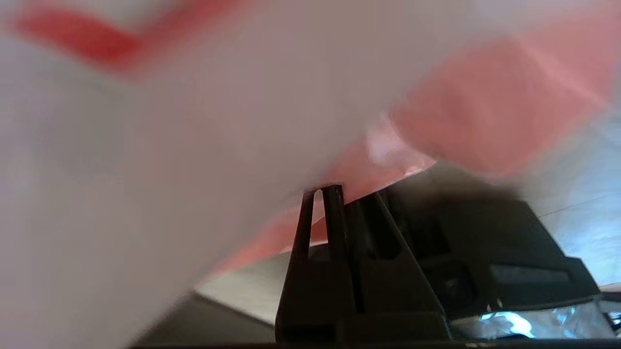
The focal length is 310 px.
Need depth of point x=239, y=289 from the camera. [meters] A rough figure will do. 0.83 meters.
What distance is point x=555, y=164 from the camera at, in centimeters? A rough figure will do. 53 centimeters.
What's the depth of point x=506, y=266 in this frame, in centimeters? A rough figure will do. 37 centimeters.
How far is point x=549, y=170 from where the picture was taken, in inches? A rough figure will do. 21 inches.
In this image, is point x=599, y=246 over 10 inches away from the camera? Yes.
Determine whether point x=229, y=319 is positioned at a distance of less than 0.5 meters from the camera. No.
